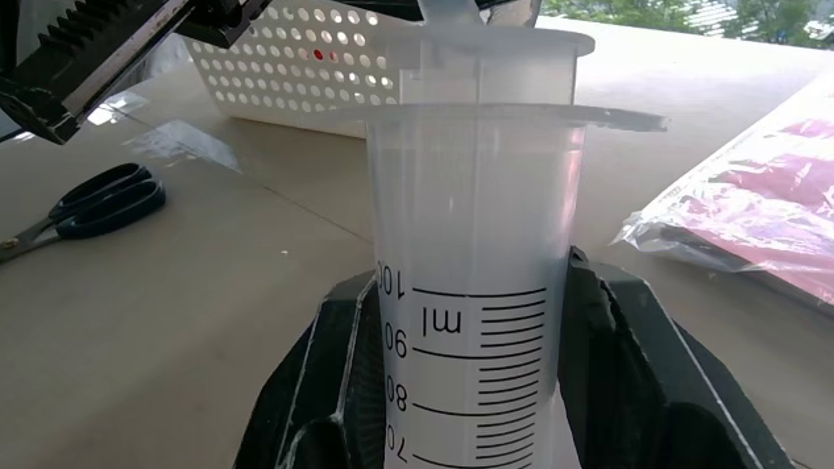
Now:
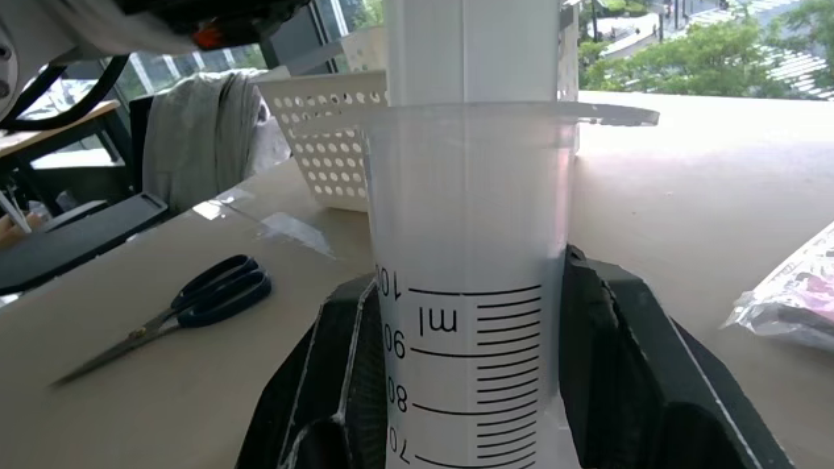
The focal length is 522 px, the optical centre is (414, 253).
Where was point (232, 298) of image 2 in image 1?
[120, 208]
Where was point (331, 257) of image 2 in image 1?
[232, 169]
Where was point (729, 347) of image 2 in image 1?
[613, 262]
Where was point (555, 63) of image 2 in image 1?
moved
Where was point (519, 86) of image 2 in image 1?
moved
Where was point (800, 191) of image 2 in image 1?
[694, 122]
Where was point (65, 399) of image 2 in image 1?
out of view
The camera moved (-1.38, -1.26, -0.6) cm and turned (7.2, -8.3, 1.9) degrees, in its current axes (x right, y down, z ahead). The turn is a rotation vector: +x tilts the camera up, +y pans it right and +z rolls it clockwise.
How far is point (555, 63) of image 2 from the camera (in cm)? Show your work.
Same point in image 1: it moved, so can't triangulate
Depth ≈ 8.0 cm
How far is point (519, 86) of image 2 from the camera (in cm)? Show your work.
Same point in image 1: it moved, so can't triangulate
Depth ≈ 7.8 cm
